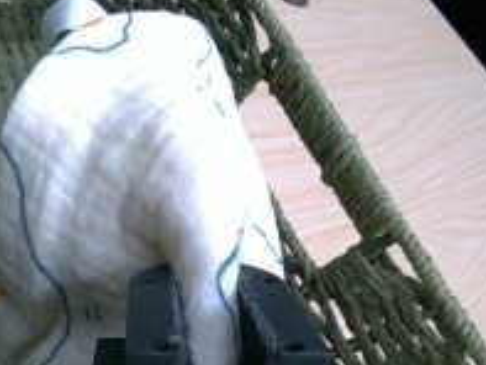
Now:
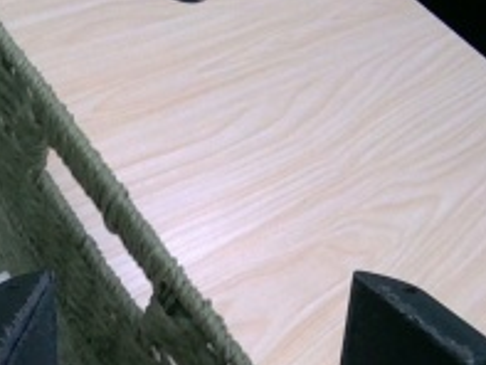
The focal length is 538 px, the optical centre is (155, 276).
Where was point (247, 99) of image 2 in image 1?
[340, 106]
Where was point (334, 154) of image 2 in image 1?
[409, 173]
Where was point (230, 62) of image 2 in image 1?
[327, 69]
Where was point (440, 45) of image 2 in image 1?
out of view
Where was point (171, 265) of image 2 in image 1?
[399, 217]
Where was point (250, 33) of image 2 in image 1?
[343, 46]
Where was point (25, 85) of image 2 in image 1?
[262, 27]
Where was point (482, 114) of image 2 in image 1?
out of view
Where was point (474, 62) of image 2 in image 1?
out of view
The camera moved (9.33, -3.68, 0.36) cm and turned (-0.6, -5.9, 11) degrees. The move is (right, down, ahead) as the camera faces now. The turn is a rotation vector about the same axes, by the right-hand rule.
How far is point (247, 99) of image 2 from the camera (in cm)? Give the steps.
Same point in image 1: (340, 106)
Lens distortion: small
With the camera's turn undone = (340, 106) rotated by (0.6, 5.9, -11) degrees = (366, 54)
Disparity in x = 366 - 247 = 119 px
Pixels from centre = 366 - 155 = 211 px
Depth = (focal length * move right - pixels from centre * move ahead) / disparity = (538 * 9.33 - 211 * 0.36) / 119 = (5019.54 - 75.96) / 119 = 4943.58 / 119 = 41.5 cm
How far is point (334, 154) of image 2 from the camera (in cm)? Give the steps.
Same point in image 1: (409, 173)
Lens distortion: small
With the camera's turn undone = (409, 173) rotated by (0.6, 5.9, -11) degrees = (454, 107)
Disparity in x = 454 - 334 = 120 px
Pixels from centre = 454 - 155 = 299 px
Depth = (focal length * move right - pixels from centre * move ahead) / disparity = (538 * 9.33 - 299 * 0.36) / 120 = (5019.54 - 107.64) / 120 = 4911.9 / 120 = 40.9 cm
